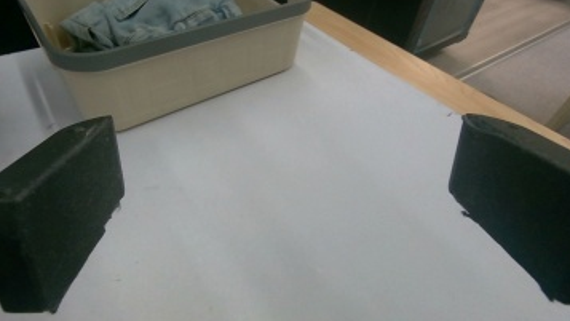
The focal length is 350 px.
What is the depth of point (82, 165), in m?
0.075
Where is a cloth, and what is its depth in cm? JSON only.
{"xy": [178, 0], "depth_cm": 37.5}
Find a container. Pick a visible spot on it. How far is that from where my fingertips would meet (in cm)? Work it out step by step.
Where the fingertips would meet: at (288, 155), depth: about 11.2 cm
Container: at (136, 82), depth: about 29.8 cm
Forward = object depth - fingertip depth = 29.8 - 11.2 = 18.6 cm
Right of the fingertips: about -11.6 cm
Down from the fingertips: about -5.2 cm
Distance = sqrt(forward^2 + right^2 + down^2) = sqrt(18.6^2 + (-11.6)^2 + (-5.2)^2) = 22.5 cm
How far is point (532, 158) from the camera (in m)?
0.070
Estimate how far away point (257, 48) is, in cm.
36.3
